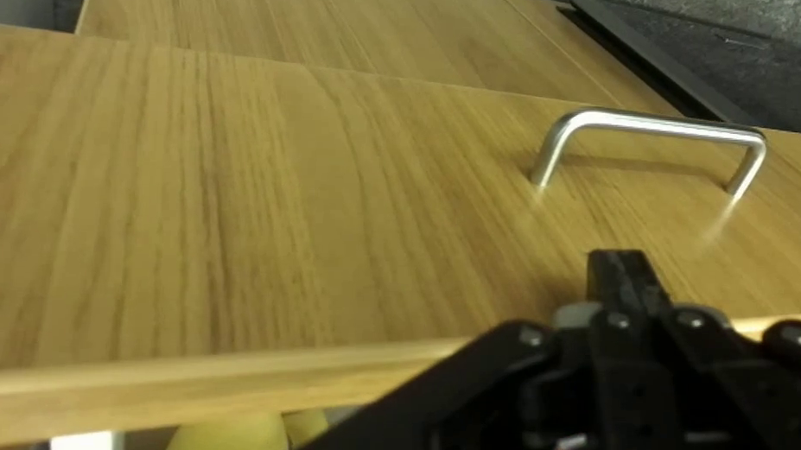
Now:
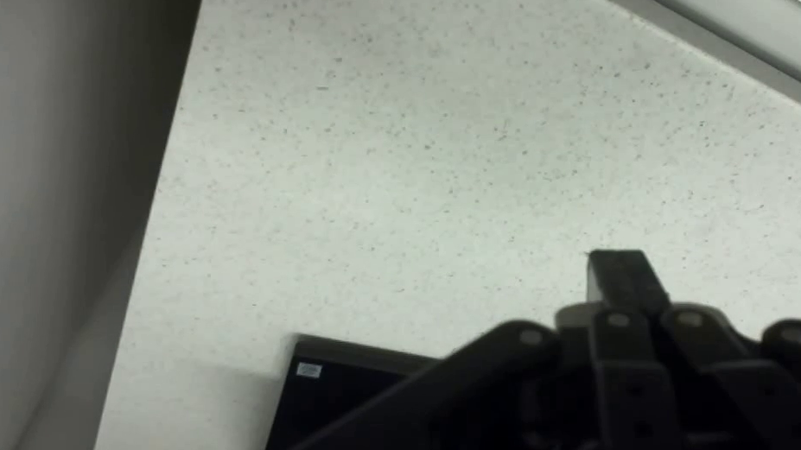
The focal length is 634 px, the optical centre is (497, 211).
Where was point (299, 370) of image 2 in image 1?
out of view
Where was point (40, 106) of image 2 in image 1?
out of view
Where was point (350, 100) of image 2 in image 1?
out of view
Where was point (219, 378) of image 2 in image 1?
out of view
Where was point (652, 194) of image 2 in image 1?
out of view
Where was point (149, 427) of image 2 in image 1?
out of view
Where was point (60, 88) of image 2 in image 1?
out of view
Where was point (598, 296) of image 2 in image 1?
on the gripper
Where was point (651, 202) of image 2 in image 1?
out of view
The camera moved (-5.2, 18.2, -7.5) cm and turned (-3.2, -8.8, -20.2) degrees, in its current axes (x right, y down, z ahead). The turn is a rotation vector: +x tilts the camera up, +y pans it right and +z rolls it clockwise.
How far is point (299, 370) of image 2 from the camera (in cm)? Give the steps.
Same point in image 1: out of view, so can't triangulate
Depth by eye: about 39.6 cm
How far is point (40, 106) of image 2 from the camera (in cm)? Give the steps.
Same point in image 1: out of view, so can't triangulate
Depth by eye: about 38.1 cm
